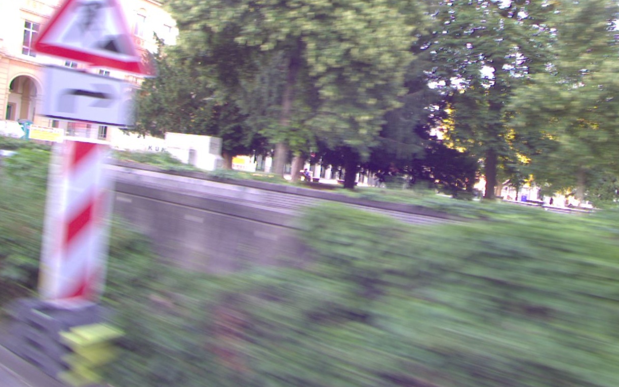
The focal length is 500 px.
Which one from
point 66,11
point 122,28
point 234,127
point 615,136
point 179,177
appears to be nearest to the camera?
point 66,11

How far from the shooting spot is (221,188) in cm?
931

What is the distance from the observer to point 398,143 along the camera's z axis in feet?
67.3

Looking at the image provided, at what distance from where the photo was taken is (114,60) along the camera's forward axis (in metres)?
3.45

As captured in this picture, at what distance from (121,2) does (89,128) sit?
0.84 m

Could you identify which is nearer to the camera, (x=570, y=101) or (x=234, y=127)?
(x=570, y=101)

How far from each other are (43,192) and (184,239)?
6.32ft

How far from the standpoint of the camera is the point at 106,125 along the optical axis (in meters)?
3.46

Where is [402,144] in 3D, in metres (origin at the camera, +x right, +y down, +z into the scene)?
(4.54, -2.30, 23.98)

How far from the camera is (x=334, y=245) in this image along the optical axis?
3.24 m

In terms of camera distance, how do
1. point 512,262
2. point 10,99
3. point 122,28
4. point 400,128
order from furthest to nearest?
point 10,99 → point 400,128 → point 122,28 → point 512,262

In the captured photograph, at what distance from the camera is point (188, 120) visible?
26161mm

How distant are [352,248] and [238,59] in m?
14.7

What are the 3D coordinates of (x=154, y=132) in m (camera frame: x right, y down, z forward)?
(-8.20, -3.14, 27.65)

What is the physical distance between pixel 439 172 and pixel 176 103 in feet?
55.9

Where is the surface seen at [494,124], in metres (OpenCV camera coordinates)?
(9.92, -3.54, 25.87)

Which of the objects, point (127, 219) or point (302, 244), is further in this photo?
point (127, 219)

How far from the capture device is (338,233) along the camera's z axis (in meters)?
3.27

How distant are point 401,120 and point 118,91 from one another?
1830cm

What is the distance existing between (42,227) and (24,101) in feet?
167

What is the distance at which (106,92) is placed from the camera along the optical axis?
11.3ft

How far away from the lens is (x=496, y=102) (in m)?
21.4

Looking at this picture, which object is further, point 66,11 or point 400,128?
point 400,128
